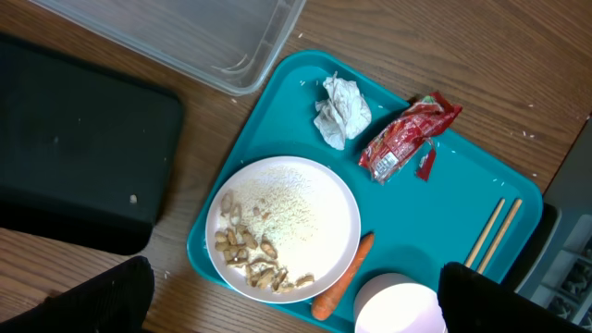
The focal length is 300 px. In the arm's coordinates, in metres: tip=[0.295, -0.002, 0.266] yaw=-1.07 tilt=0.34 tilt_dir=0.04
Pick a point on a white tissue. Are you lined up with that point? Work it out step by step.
White tissue: pixel (344, 118)
Going straight down, the gripper lands at: (262, 162)
Gap right in the picture ≈ 0.089 m
Gap up in the picture ≈ 0.050 m
Picture right, in the arm's axes = (cos(yaw), sin(yaw)) = (cos(-1.07), sin(-1.07)) = (0.480, -0.877)
Picture up, in the arm's axes = (-sin(yaw), cos(yaw)) = (0.877, 0.480)
Move = gap right · picture right + gap up · picture up = 0.089 · (0.480, -0.877) + 0.050 · (0.877, 0.480) = (0.087, -0.054) m
Goal = tip + move = (0.295, -0.002) + (0.087, -0.054) = (0.382, -0.056) m
Distance to move = √(0.087² + (-0.054)²) = 0.102 m
Lined up (within 0.02 m)? 0.102 ≥ 0.02, so no
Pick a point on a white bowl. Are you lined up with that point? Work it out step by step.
White bowl: pixel (331, 191)
Going straight down, the gripper lands at: (262, 162)
Gap right in the picture ≈ 0.085 m
Gap up in the picture ≈ -0.037 m
Picture right, in the arm's axes = (cos(yaw), sin(yaw)) = (cos(-1.07), sin(-1.07)) = (0.480, -0.877)
Picture up, in the arm's axes = (-sin(yaw), cos(yaw)) = (0.877, 0.480)
Move = gap right · picture right + gap up · picture up = 0.085 · (0.480, -0.877) + (-0.037) · (0.877, 0.480) = (0.008, -0.092) m
Goal = tip + move = (0.295, -0.002) + (0.008, -0.092) = (0.303, -0.094) m
Distance to move = √(0.008² + (-0.092)²) = 0.092 m
Lined up (within 0.02 m)? 0.092 ≥ 0.02, so no
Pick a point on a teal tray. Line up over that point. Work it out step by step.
Teal tray: pixel (424, 216)
Going straight down, the gripper lands at: (262, 162)
Gap right in the picture ≈ 0.216 m
Gap up in the picture ≈ -0.078 m
Picture right, in the arm's axes = (cos(yaw), sin(yaw)) = (cos(-1.07), sin(-1.07)) = (0.480, -0.877)
Picture up, in the arm's axes = (-sin(yaw), cos(yaw)) = (0.877, 0.480)
Move = gap right · picture right + gap up · picture up = 0.216 · (0.480, -0.877) + (-0.078) · (0.877, 0.480) = (0.035, -0.227) m
Goal = tip + move = (0.295, -0.002) + (0.035, -0.227) = (0.330, -0.229) m
Distance to move = √(0.035² + (-0.227)²) = 0.230 m
Lined up to begin with (within 0.02 m)? 0.230 ≥ 0.02, so no
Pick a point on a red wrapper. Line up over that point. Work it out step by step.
Red wrapper: pixel (426, 119)
Going straight down, the gripper lands at: (262, 162)
Gap right in the picture ≈ 0.192 m
Gap up in the picture ≈ 0.050 m
Picture right, in the arm's axes = (cos(yaw), sin(yaw)) = (cos(-1.07), sin(-1.07)) = (0.480, -0.877)
Picture up, in the arm's axes = (-sin(yaw), cos(yaw)) = (0.877, 0.480)
Move = gap right · picture right + gap up · picture up = 0.192 · (0.480, -0.877) + 0.050 · (0.877, 0.480) = (0.136, -0.144) m
Goal = tip + move = (0.295, -0.002) + (0.136, -0.144) = (0.431, -0.146) m
Distance to move = √(0.136² + (-0.144)²) = 0.198 m
Lined up to begin with (within 0.02 m)? 0.198 ≥ 0.02, so no
